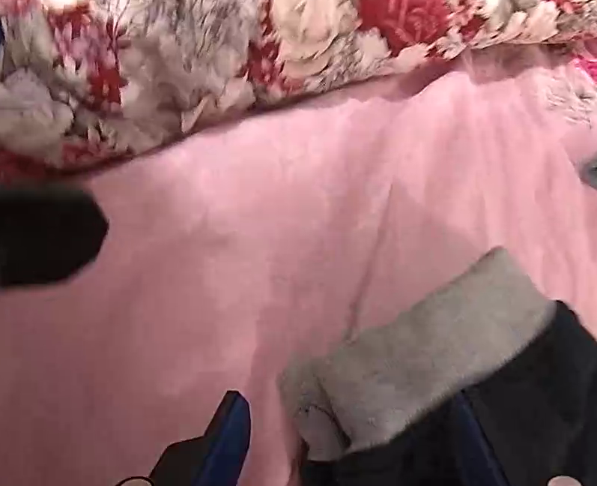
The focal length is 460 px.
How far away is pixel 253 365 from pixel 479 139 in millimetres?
209

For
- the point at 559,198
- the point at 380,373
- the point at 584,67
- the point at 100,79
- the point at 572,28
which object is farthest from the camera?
the point at 584,67

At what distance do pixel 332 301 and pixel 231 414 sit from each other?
9.5 cm

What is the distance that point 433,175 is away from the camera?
25.4cm

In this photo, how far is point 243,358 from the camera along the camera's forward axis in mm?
174

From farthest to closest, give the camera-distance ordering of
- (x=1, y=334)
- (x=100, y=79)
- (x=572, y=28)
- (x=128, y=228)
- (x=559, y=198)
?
(x=572, y=28) > (x=559, y=198) > (x=128, y=228) > (x=100, y=79) > (x=1, y=334)

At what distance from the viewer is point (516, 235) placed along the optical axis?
0.783 feet

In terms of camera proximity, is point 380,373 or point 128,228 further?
point 128,228

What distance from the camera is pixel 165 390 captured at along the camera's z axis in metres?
0.161

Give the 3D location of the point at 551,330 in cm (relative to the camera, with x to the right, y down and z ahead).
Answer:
(9.4, 3.1, 15.0)

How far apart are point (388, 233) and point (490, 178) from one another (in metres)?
0.089

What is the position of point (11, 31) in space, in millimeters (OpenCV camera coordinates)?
(-121, -89, 149)

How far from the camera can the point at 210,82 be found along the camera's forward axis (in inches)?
8.61

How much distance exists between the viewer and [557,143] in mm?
298

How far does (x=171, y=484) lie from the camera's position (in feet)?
0.259

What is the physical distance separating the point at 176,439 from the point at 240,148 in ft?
0.511

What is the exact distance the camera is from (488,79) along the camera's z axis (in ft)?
1.101

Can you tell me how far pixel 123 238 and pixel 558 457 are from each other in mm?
198

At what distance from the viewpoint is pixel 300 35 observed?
22.4 cm

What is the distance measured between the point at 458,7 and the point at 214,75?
17.0 centimetres

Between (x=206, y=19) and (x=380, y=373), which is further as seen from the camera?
(x=206, y=19)

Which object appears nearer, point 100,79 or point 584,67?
point 100,79

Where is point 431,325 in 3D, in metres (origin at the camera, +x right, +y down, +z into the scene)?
(0.044, 0.027, 0.146)
